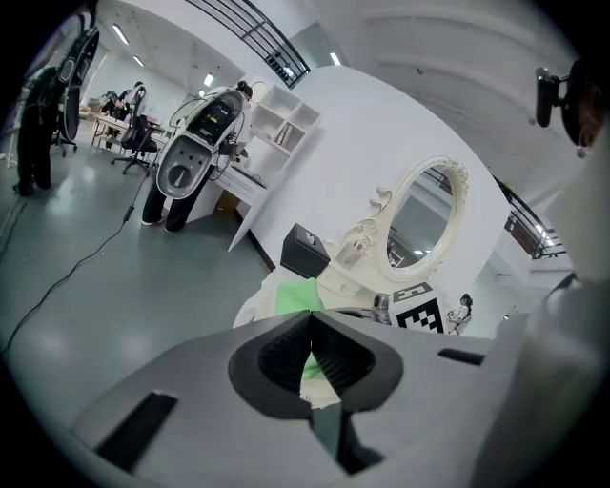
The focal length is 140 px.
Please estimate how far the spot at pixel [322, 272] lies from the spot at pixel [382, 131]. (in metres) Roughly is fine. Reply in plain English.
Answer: The straight-line distance between the spot at pixel [322, 272] and the spot at pixel [382, 131] is 1.78 metres.
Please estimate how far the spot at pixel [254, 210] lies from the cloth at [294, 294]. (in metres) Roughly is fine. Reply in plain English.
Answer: The straight-line distance between the spot at pixel [254, 210] and the cloth at [294, 294] is 1.46 metres.
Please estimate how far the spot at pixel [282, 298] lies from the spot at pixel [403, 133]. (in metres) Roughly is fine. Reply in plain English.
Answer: The straight-line distance between the spot at pixel [282, 298] and the spot at pixel [403, 133] is 1.91 metres.
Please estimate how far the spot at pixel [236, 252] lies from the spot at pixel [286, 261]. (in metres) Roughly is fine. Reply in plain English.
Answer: The straight-line distance between the spot at pixel [236, 252] and the spot at pixel [286, 261] is 1.43 metres.
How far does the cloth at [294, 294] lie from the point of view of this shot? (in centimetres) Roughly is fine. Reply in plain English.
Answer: From where the picture was taken, the cloth at [294, 294] is about 22 centimetres away.
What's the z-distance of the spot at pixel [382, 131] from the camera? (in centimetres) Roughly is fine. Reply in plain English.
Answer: The range from the camera to the spot at pixel [382, 131] is 128 centimetres.
